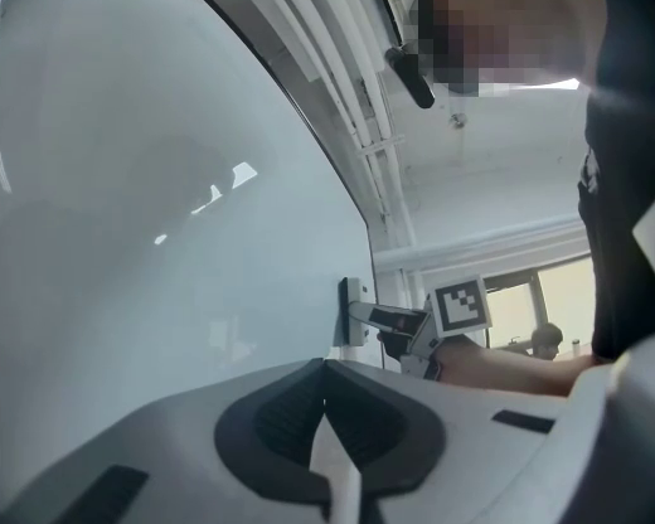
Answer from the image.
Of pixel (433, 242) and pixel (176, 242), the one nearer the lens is pixel (176, 242).
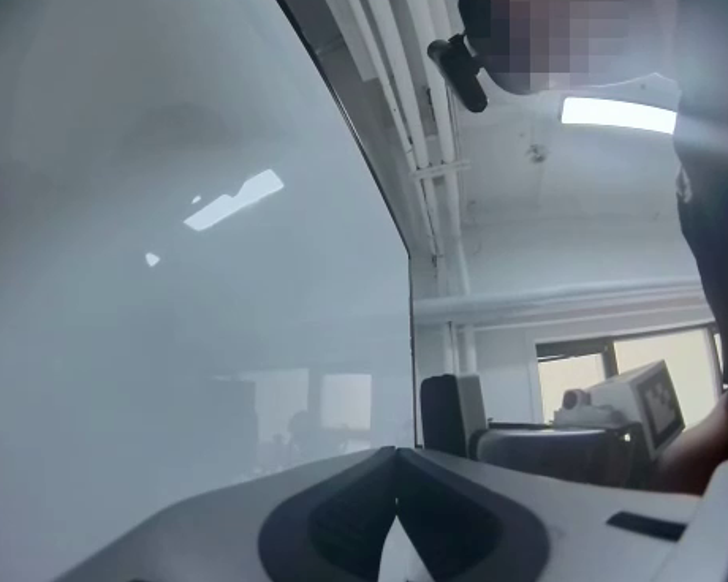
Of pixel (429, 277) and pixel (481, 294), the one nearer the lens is pixel (481, 294).
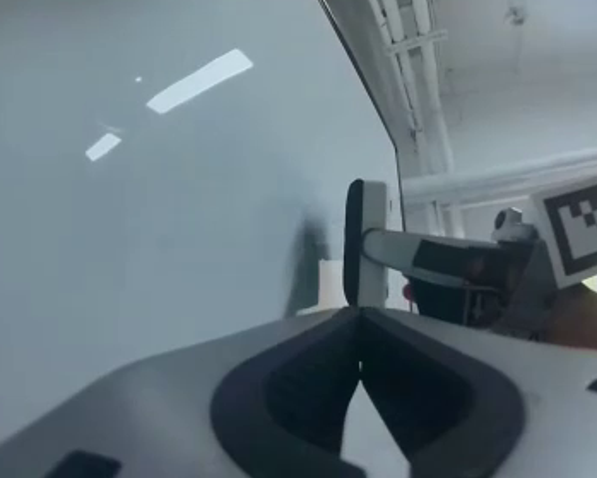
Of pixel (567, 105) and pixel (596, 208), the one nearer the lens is pixel (596, 208).
